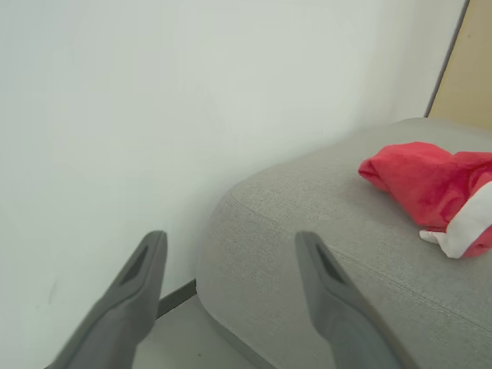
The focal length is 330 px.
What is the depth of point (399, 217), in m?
0.429
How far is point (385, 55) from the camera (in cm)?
101.7
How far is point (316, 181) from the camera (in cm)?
50.5
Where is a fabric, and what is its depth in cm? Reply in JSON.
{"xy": [455, 189], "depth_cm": 36.3}
